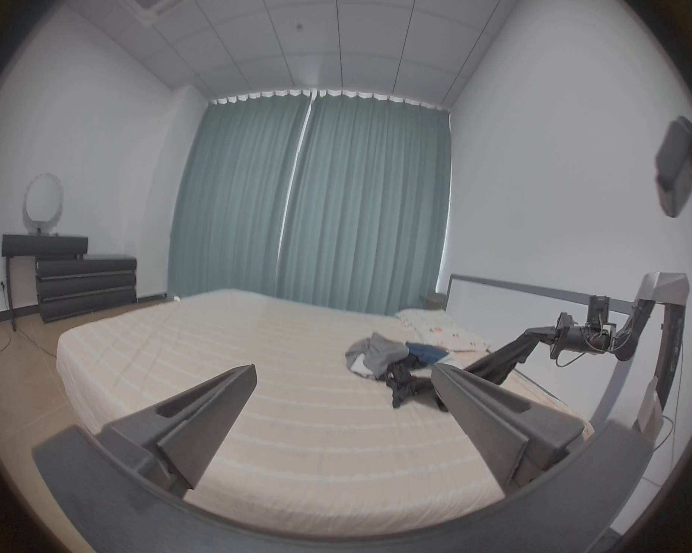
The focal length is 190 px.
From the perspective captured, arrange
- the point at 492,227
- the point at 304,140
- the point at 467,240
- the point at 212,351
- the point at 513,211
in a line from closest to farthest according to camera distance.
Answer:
the point at 212,351, the point at 513,211, the point at 492,227, the point at 467,240, the point at 304,140

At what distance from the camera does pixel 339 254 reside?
1947 millimetres

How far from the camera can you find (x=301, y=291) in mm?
1986

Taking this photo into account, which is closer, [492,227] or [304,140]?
[492,227]

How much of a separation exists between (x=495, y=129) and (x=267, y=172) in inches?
87.16

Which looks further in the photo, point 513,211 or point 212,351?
point 513,211

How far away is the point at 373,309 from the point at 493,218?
1364mm

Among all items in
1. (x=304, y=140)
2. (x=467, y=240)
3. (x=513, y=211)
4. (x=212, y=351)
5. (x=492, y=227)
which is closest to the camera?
(x=212, y=351)

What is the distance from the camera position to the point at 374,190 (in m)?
1.887

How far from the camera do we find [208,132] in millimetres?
1862

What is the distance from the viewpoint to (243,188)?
190.9cm

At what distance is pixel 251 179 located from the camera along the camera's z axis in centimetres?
190.1

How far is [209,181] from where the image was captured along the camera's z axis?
6.261 ft

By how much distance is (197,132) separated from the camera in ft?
6.100

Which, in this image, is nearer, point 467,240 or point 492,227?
point 492,227

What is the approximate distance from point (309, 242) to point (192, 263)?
1.541 meters

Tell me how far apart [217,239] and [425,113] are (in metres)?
2.898

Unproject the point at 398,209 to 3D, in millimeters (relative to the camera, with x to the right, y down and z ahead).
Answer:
(542, -695, 1900)

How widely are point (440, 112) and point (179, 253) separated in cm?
375.0

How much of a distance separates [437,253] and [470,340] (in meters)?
1.125

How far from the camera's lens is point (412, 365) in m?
0.769

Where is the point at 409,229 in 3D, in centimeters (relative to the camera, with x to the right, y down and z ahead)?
(66.4, -48.8, 192.3)

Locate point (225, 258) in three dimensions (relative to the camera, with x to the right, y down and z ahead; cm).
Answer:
(-137.0, -20.6, 196.6)
